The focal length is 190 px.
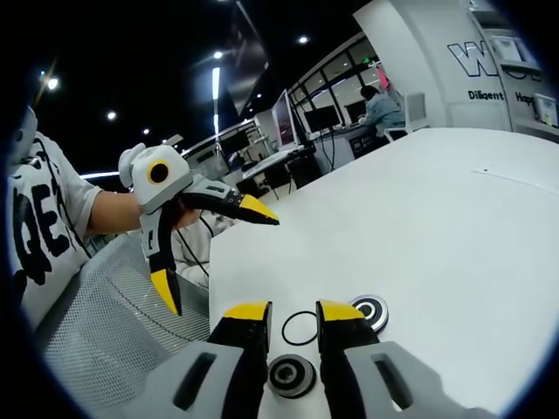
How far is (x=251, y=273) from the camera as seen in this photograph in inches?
11.70

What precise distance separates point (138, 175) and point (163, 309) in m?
0.18

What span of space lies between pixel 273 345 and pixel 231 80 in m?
1.09

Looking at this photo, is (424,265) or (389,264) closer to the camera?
(424,265)

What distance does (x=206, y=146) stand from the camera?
4362 mm

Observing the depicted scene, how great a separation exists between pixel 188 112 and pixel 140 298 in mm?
4310

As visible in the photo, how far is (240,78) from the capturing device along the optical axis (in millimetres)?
645

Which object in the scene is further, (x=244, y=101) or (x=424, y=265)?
(x=244, y=101)

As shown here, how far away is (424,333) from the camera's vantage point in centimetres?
10.1

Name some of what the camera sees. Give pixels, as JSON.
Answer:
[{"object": "loose black rubber ring", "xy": [299, 326]}]

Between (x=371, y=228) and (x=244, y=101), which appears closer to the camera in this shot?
(x=371, y=228)

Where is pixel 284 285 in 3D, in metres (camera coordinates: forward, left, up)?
(0.243, 0.006, -0.096)

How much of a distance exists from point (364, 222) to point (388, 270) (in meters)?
0.12

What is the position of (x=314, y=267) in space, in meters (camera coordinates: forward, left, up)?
(0.251, -0.037, -0.073)

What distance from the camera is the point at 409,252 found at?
0.19m

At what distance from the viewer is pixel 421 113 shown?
1309 mm

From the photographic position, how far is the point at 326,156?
2.11 m

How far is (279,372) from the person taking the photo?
11.4 cm
